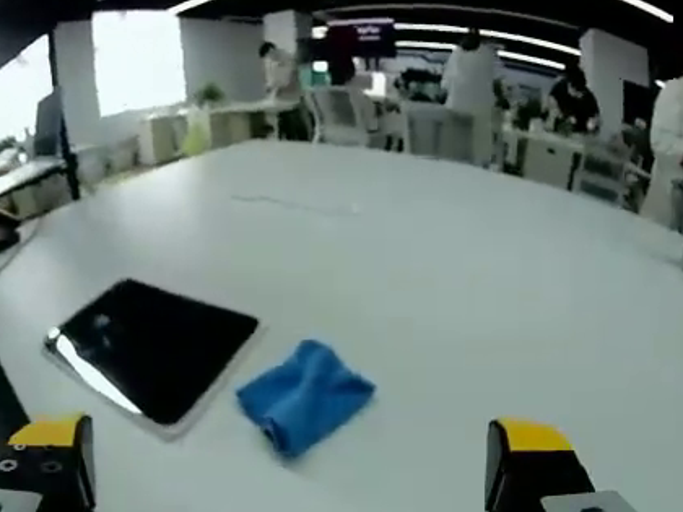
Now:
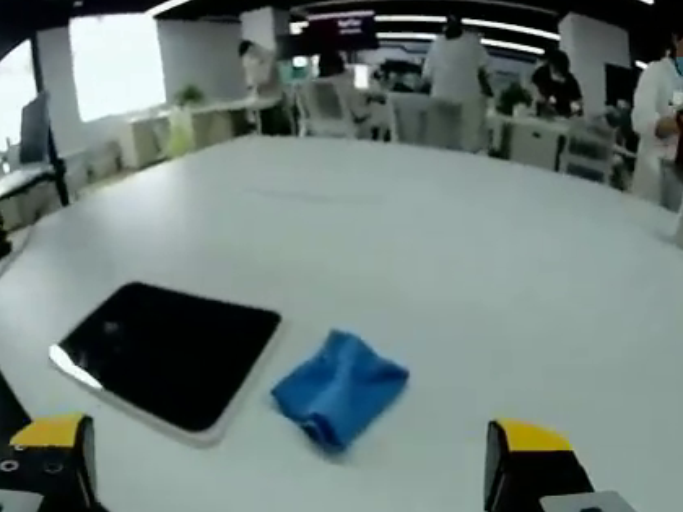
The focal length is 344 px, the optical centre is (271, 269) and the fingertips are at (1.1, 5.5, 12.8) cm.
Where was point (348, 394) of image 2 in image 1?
[307, 402]
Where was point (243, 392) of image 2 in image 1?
[212, 391]
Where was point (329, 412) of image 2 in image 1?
[284, 417]
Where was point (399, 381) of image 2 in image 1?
[364, 393]
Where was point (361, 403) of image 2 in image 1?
[322, 413]
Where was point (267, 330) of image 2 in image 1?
[243, 334]
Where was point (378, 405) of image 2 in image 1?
[340, 415]
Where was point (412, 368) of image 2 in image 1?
[379, 382]
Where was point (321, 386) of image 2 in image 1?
[285, 391]
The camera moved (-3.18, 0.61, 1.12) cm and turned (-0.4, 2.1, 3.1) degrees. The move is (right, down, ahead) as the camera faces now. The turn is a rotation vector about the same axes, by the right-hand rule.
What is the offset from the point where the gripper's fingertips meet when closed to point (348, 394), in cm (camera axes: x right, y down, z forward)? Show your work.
Match in image 1: (307, 402)
Lens distortion: small
Without the rotation = (307, 402) rotated by (0.4, -2.1, -3.1) degrees = (301, 397)
Parallax in x = 301 - 348 = -47 px
Pixels from centre = 301 - 271 = 30 px
Depth = (focal length * move right - pixels from centre * move ahead) / parallax = (344 * (-3.18) - 30 * 1.12) / (-47) = (-1093.92 - 33.6) / (-47) = -1127.52 / (-47) = 24.0 cm
Right of the camera ~ 5.6 cm
Down from the camera ~ 9.3 cm
From the fingertips = (right, down, depth) - fingertips = (5.6, 9.3, 24.0) - (1.1, 5.5, 12.8) = (4.5, 3.8, 11.2) cm
Would the fingertips close on that exact spot? no
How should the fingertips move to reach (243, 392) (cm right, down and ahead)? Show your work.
Match in image 1: (212, 391)
Lens distortion: small
Without the rotation = (212, 391) rotated by (0.4, -2.1, -3.1) degrees = (206, 392)
Parallax in x = 206 - 243 = -37 px
Pixels from centre = 206 - 271 = -65 px
Depth = (focal length * move right - pixels from centre * move ahead) / parallax = (344 * (-3.18) - (-65) * 1.12) / (-37) = (-1093.92 - (-72.8)) / (-37) = -1021.12 / (-37) = 27.6 cm
Right of the camera ~ -2.4 cm
Down from the camera ~ 10.4 cm
From the fingertips = (right, down, depth) - fingertips = (-2.4, 10.4, 27.6) - (1.1, 5.5, 12.8) = (-3.5, 4.9, 14.8) cm
Would the fingertips close on that exact spot? no
